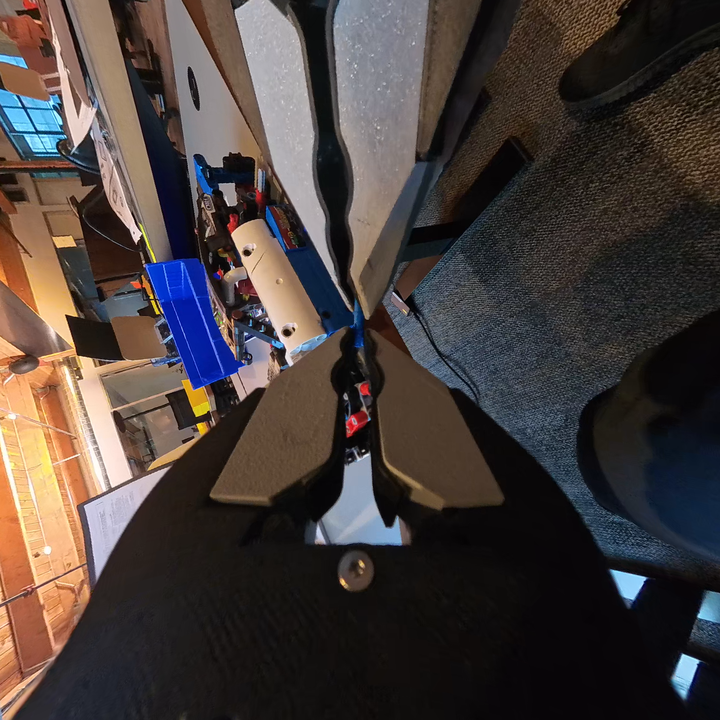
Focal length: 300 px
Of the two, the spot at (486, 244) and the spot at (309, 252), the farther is the spot at (486, 244).
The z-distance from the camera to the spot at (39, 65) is 2383 millimeters.
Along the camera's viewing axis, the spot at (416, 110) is 77 millimeters out.
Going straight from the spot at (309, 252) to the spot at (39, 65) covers 4002 millimeters.
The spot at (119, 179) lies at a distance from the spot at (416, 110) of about 667 millimeters.
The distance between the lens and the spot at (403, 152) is 84 millimeters.
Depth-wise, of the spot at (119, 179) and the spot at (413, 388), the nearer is the spot at (413, 388).
